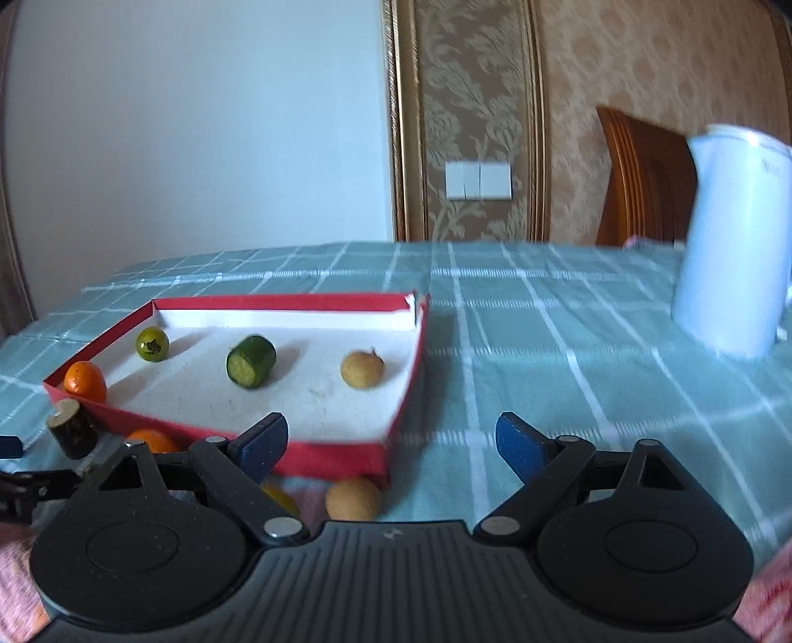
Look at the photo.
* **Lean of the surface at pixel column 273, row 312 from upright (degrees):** 19
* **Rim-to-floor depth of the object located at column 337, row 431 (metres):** 0.031
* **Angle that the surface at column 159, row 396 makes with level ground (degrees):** 1
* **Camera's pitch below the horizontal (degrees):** 26
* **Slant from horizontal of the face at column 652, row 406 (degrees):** 0
